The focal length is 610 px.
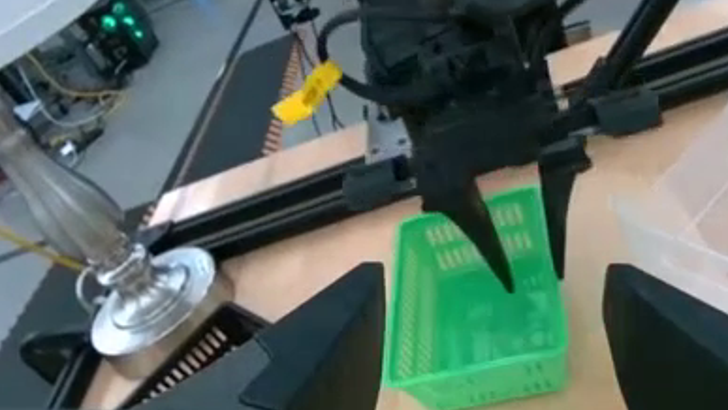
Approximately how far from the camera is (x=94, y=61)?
4.795 metres

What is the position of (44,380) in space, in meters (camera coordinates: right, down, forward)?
(-0.323, 0.179, 0.664)

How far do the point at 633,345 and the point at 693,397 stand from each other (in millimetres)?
17

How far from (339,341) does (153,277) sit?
53.2cm

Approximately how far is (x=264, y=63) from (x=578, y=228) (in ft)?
11.823

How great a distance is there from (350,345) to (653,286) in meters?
0.047

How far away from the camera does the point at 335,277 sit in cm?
55.6

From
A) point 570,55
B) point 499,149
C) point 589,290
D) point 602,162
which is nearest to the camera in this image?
point 499,149

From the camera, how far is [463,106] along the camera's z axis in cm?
29.5

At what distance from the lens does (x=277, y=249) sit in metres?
0.632

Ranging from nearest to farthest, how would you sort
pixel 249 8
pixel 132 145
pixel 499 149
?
1. pixel 499 149
2. pixel 132 145
3. pixel 249 8

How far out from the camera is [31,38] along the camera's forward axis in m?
0.375

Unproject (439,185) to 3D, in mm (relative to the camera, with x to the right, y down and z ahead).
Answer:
(42, -11, 335)

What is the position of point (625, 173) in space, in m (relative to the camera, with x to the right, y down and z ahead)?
(0.221, -0.026, 0.492)

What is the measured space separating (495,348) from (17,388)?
2248 mm

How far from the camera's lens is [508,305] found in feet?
1.409

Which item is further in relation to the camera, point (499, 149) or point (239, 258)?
point (239, 258)

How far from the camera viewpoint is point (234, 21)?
190.32 inches

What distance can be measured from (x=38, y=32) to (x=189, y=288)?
0.870 ft

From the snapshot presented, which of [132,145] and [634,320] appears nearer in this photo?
[634,320]

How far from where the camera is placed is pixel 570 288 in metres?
0.428

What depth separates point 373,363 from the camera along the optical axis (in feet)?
0.324

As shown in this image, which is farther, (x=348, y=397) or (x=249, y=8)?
(x=249, y=8)
